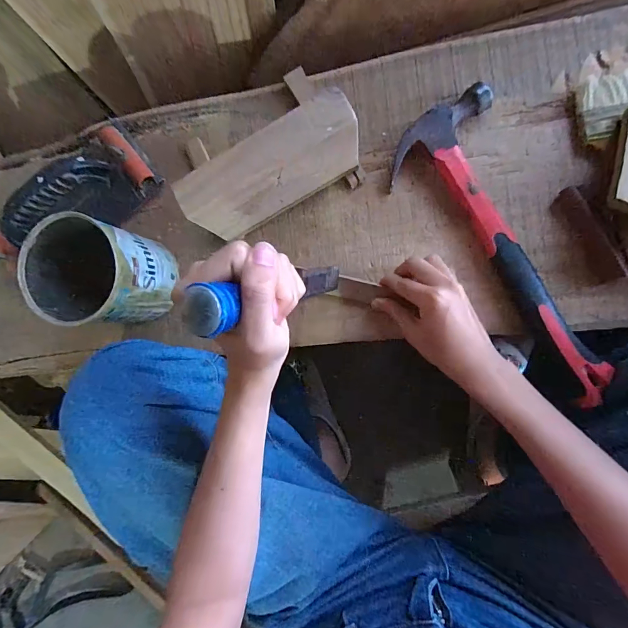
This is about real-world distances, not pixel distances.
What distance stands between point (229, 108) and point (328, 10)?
15.6 centimetres

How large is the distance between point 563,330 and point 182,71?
22.41 inches

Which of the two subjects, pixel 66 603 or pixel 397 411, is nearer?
pixel 397 411

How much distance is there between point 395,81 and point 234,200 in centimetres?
23.1

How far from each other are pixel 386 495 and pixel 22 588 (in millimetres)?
821

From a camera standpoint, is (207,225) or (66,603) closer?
(207,225)

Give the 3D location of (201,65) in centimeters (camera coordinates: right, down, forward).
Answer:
(-15.2, -33.6, 49.8)

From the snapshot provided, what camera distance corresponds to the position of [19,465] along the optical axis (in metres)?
0.794

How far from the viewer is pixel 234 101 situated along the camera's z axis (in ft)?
1.419

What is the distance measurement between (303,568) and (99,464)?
8.76 inches

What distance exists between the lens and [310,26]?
438 mm

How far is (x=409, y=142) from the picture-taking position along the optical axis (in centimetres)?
37.8

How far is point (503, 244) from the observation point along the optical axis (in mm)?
373

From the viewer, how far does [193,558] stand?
0.290m

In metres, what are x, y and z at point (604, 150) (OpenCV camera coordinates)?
(0.285, -0.161, 0.361)

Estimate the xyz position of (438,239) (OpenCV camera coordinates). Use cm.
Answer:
(13.4, -8.0, 39.5)

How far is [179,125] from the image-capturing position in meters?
0.442

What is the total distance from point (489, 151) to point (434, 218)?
0.091 meters

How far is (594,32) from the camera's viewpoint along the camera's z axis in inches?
14.74

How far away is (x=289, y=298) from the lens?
22.8 centimetres

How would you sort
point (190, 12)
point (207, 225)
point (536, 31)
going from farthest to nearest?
point (190, 12) > point (536, 31) > point (207, 225)

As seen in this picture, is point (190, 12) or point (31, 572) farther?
point (31, 572)

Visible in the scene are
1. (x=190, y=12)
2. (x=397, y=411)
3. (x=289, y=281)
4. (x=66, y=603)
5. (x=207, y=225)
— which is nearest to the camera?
(x=289, y=281)
